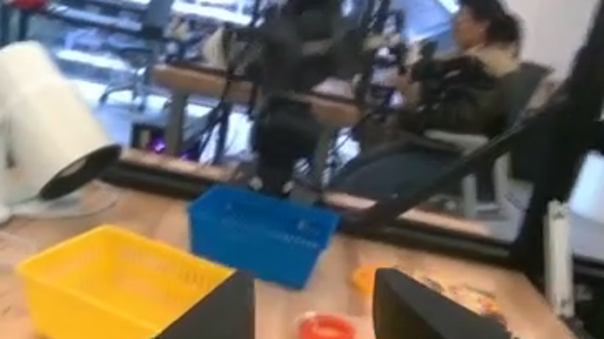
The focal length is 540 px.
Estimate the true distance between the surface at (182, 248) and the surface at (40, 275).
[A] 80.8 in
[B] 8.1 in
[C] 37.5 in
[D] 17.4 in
B
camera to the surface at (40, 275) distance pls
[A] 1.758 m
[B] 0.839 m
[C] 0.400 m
C
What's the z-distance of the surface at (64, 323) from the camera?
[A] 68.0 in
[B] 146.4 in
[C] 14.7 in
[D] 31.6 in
C
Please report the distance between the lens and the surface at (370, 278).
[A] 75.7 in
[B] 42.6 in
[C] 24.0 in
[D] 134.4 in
C
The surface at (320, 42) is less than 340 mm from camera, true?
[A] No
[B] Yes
A
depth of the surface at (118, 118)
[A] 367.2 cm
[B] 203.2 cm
A
